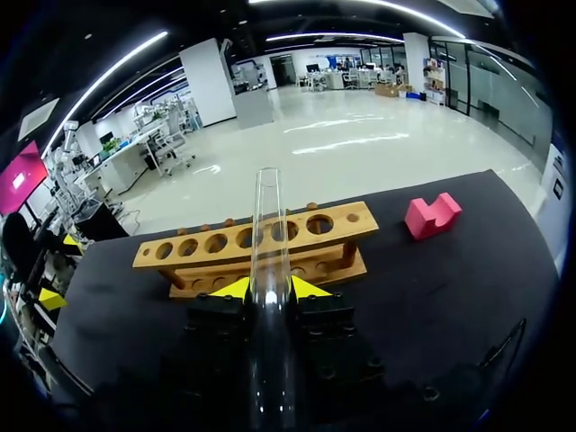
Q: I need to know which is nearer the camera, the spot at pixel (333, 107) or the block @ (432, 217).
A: the block @ (432, 217)
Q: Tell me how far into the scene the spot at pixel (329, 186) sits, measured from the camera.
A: around 1.65 m
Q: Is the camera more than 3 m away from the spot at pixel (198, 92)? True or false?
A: true
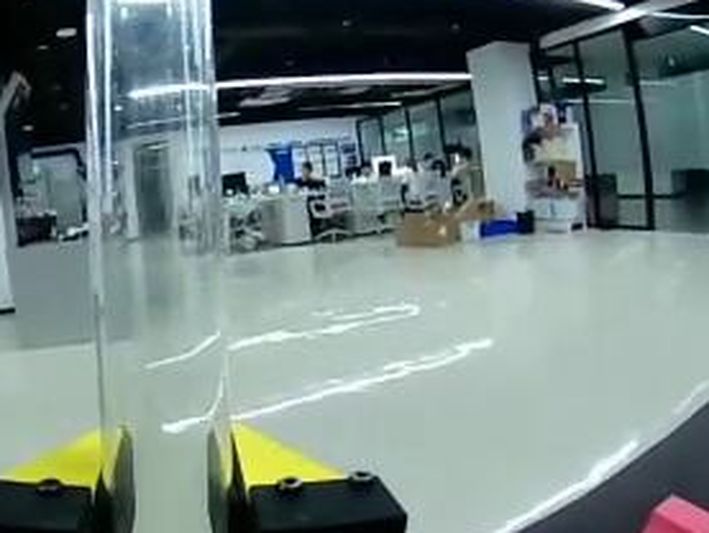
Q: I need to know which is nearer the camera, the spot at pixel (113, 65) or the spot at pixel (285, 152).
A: the spot at pixel (113, 65)
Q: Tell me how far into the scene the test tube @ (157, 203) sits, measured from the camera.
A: around 0.08 m
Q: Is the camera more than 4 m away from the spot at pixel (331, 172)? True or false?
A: true
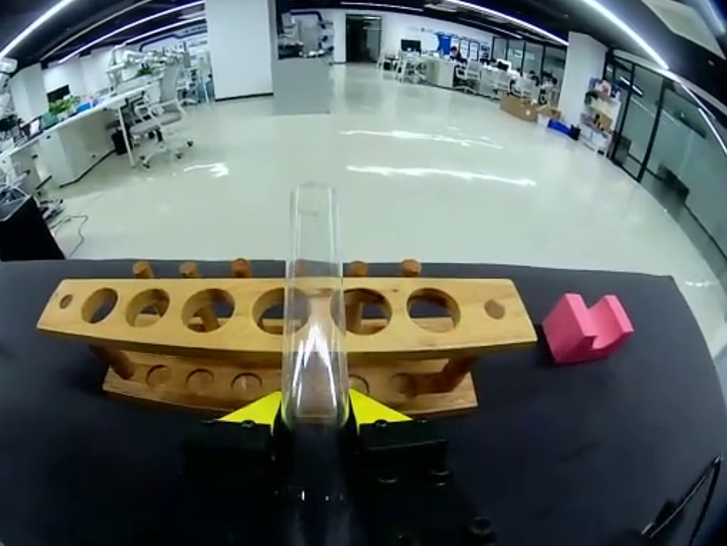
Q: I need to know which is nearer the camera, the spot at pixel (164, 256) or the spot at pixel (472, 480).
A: the spot at pixel (472, 480)
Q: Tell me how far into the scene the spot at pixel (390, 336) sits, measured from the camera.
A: around 0.11 m
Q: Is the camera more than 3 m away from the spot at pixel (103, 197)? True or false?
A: false
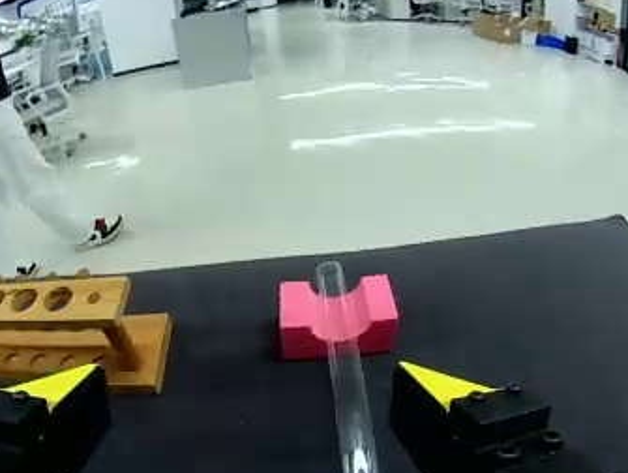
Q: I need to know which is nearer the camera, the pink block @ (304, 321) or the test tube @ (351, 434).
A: the test tube
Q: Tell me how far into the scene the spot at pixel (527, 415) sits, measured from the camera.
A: around 0.07 m
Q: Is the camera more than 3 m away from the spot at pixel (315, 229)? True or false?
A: false
